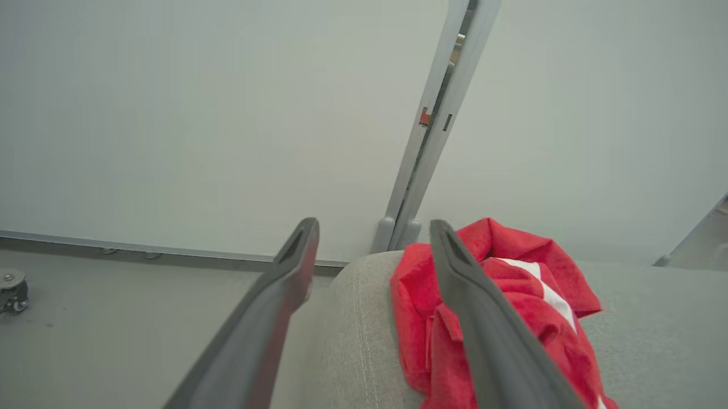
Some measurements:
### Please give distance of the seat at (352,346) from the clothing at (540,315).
19.5 centimeters

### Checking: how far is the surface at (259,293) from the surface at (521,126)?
65.8 centimeters

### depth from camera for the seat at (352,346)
29.1 centimeters

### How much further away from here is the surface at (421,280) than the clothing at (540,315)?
13.1 centimeters

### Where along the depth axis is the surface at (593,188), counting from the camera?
69.7 centimeters

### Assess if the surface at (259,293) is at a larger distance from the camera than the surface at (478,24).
no

